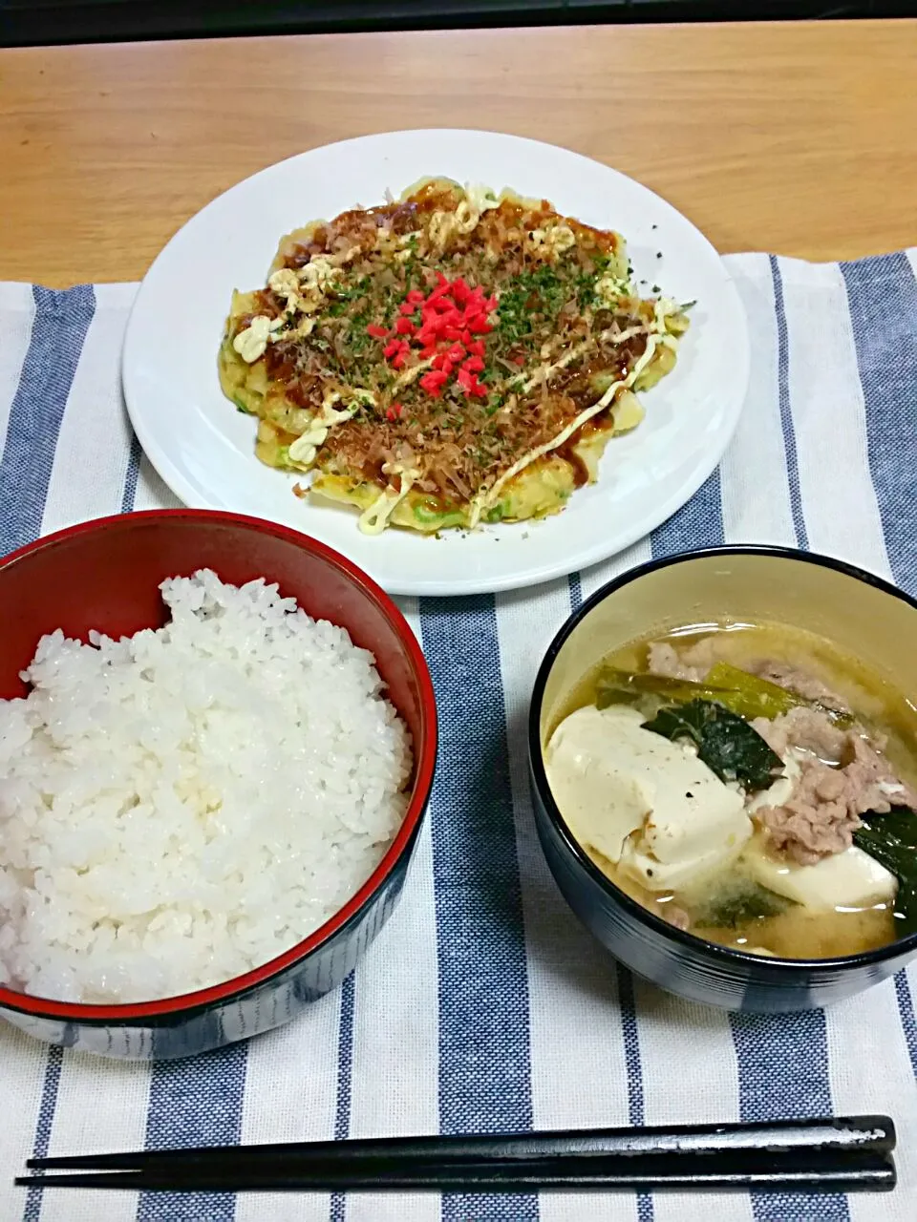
the black chopstick at (518,1177) how wide
Use centimetres.

0.7

For a two-finger grasp, how wide is the okonomiyaki at (446,356) in centimetres?

17.8

If you measured the pair of chopsticks at (518,1159) with a tape, what would you get along its longest side in centimetres?

23.2

Say the depth of the okonomiyaki at (446,356). Use centimetres.

58.9

real length of the black chopstick at (518,1177) in centimetres?

23.0

